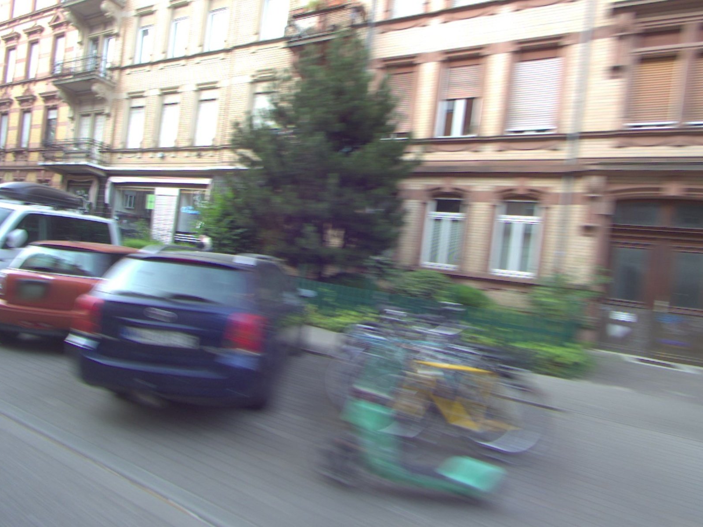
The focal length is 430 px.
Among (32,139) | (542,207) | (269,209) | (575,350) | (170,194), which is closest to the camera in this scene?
(575,350)

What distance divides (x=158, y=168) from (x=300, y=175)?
10191 millimetres

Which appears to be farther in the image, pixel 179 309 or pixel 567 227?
pixel 567 227

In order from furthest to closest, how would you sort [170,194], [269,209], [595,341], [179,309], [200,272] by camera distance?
[170,194]
[595,341]
[269,209]
[200,272]
[179,309]

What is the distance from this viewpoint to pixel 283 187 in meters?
10.8

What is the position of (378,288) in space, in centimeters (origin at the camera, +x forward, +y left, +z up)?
(1107, -68, -61)

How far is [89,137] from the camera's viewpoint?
20000 millimetres

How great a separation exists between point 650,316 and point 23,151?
91.7ft

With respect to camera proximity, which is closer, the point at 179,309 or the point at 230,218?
the point at 179,309

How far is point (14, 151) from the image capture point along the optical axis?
22.6 meters

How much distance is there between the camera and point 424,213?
42.1 ft

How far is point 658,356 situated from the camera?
10.3 m

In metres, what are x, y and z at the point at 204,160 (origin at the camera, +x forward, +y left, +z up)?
(16.72, 5.73, 3.84)

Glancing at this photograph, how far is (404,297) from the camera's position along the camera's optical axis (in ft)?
33.3

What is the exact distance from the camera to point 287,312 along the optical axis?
15.5 feet

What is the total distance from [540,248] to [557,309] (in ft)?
11.0

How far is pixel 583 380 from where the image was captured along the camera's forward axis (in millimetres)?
7538

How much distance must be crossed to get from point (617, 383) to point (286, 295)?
6125 millimetres

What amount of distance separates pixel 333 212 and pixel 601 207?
6.42 m

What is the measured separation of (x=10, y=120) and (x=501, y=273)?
2696cm

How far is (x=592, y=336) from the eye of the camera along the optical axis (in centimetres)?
1058

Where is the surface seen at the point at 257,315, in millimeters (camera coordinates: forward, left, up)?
(3697, 811, -433)

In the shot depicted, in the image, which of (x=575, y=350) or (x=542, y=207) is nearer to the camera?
(x=575, y=350)
